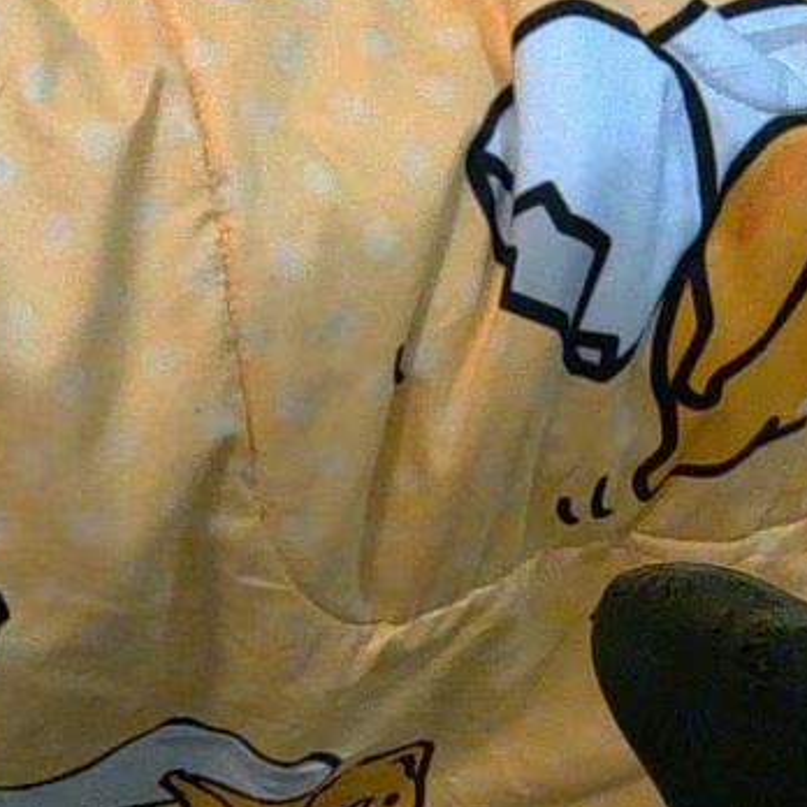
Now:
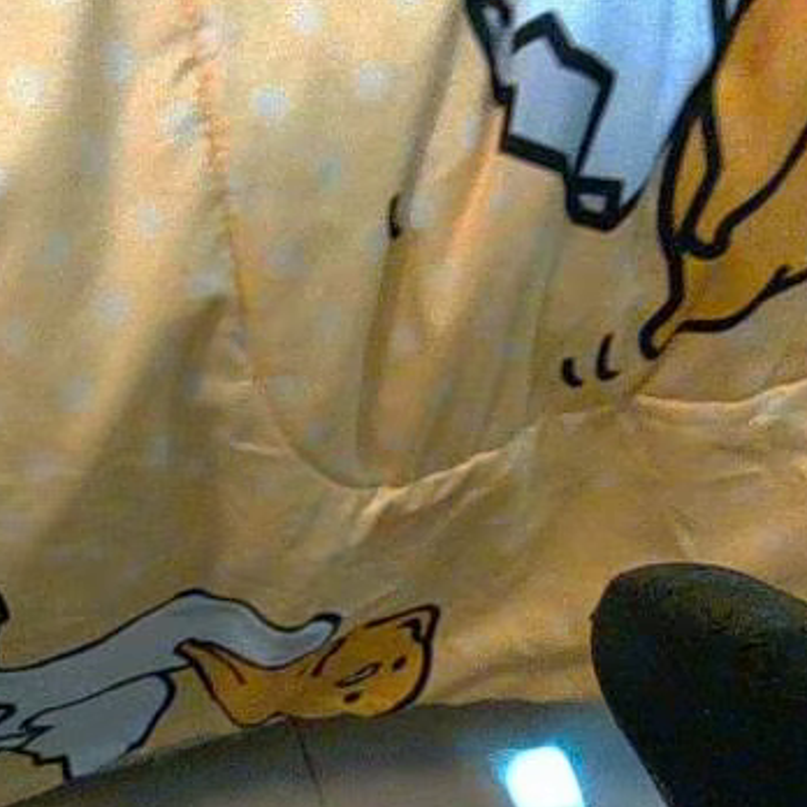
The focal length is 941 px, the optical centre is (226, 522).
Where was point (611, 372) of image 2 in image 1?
[605, 511]
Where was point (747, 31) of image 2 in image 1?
[734, 204]
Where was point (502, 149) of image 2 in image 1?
[503, 305]
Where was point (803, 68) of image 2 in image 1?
[788, 238]
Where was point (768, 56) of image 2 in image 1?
[754, 227]
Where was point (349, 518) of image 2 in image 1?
[348, 654]
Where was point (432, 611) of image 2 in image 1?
[426, 746]
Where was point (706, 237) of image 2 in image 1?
[698, 389]
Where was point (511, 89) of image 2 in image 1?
[512, 250]
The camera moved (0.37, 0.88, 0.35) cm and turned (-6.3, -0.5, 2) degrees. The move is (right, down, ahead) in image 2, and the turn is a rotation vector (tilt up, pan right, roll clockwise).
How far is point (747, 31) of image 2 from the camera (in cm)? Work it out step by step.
Match in image 1: (734, 204)
Lens distortion: too large to triangulate
Depth ≈ 28.3 cm
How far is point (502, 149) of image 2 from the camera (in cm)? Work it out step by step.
Match in image 1: (503, 305)
Lens distortion: small
With the camera's turn undone = (503, 305) rotated by (6.3, 0.5, -2) degrees = (511, 182)
Parallax in y = 182 − 149 = 33 px
Pixels from centre = 182 − 522 = -340 px
Depth = (focal length × move down − pixels from centre × move ahead) ÷ parallax = (941 × 0.88 − (-340) × 0.35) ÷ 33 = (828.08 − (-119)) ÷ 33 = 947.08 ÷ 33 = 28.7 cm
